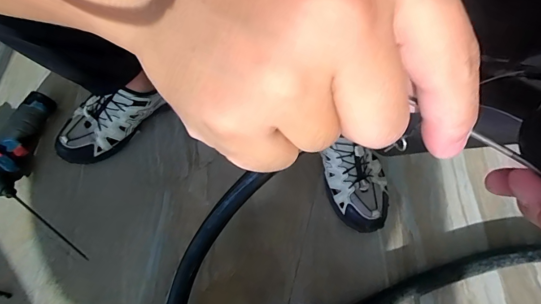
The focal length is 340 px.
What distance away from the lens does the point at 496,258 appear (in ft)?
1.976

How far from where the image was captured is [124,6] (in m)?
0.105

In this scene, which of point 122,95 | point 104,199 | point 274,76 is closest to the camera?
point 274,76

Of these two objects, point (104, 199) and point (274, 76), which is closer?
point (274, 76)

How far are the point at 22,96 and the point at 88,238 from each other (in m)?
0.352

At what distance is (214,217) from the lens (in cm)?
50.7

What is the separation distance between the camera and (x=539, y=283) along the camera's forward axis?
0.631 metres

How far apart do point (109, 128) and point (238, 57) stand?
22.41 inches

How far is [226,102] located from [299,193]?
1.788ft

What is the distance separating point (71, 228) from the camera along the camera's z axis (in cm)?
59.3

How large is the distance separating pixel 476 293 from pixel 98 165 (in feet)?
2.363

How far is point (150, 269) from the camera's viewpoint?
57.9 centimetres

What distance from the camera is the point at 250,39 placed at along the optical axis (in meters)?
0.085

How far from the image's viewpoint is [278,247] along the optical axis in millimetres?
602

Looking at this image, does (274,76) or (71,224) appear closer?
(274,76)

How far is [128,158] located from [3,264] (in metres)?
0.267

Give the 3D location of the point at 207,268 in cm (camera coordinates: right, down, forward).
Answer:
(-10.9, 19.9, 58.4)

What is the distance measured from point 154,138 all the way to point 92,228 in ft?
0.635

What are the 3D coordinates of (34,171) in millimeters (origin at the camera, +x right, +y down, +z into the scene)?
(-444, 36, 619)

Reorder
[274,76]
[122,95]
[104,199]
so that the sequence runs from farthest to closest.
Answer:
[104,199] > [122,95] > [274,76]

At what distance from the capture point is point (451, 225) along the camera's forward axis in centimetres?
65.0

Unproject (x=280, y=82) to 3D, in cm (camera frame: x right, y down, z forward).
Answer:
(0.2, -1.8, 8.6)

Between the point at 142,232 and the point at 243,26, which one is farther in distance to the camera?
the point at 142,232
